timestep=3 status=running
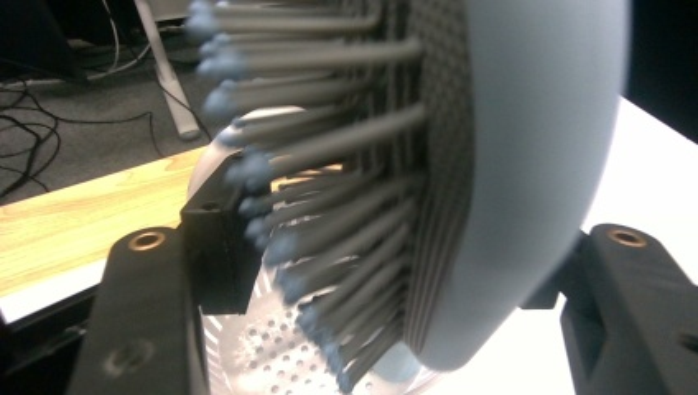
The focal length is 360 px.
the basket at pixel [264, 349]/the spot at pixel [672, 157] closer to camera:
basket at pixel [264, 349]
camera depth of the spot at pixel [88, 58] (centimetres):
146.5
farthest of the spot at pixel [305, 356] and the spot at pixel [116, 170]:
spot at pixel [116, 170]
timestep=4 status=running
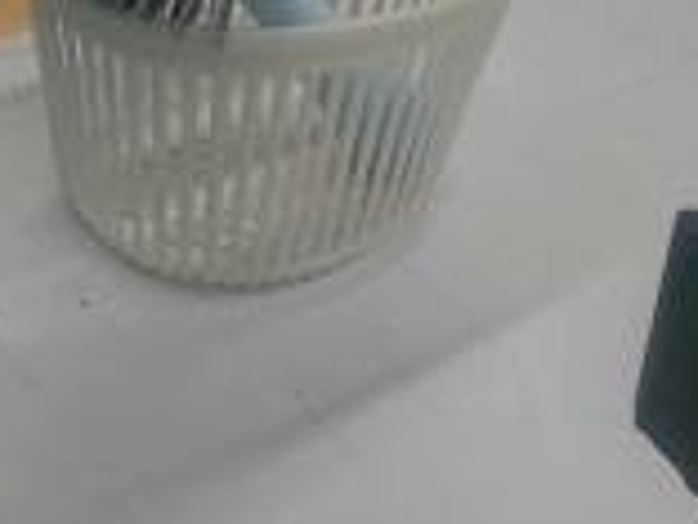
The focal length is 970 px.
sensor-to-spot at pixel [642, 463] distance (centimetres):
27.3
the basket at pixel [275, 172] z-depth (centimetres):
25.4
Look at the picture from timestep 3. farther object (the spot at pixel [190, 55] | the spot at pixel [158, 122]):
spot at pixel [190, 55]
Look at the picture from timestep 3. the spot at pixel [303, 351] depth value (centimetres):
20.6
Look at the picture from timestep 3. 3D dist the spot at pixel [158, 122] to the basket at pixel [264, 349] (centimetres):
130.8
